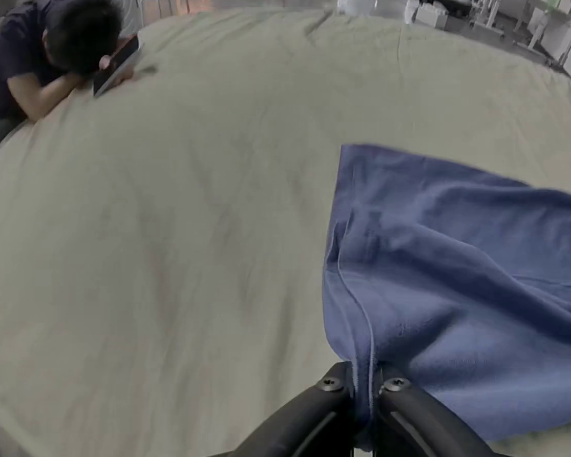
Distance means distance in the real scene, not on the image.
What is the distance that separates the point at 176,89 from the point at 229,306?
41.2 cm

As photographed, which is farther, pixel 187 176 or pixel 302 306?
pixel 187 176

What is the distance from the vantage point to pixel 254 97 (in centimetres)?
42.3

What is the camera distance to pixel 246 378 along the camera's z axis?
0.650 feet

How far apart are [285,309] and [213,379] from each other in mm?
79

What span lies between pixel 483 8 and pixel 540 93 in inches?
166.75

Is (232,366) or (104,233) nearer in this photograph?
(232,366)

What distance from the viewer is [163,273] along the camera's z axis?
0.256 m

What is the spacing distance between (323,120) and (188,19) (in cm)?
80.1

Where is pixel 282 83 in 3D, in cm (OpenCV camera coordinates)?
(-1.5, -23.4, 44.4)

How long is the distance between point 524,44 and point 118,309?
4404 millimetres

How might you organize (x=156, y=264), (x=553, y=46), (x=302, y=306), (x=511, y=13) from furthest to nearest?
1. (x=511, y=13)
2. (x=553, y=46)
3. (x=156, y=264)
4. (x=302, y=306)

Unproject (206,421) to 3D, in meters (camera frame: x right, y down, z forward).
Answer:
(-0.066, 0.136, 0.181)

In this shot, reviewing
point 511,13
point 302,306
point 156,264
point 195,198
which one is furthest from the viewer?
point 511,13

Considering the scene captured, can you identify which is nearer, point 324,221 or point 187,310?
point 187,310

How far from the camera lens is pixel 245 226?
0.918 ft

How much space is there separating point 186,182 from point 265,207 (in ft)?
0.339

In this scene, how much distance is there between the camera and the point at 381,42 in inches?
22.77

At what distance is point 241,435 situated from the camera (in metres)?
0.174

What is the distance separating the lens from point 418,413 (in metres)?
0.063

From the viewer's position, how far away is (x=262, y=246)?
0.264 meters

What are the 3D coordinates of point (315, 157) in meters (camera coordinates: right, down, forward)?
(0.033, -0.082, 0.331)

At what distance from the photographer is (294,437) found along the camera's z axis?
0.062m
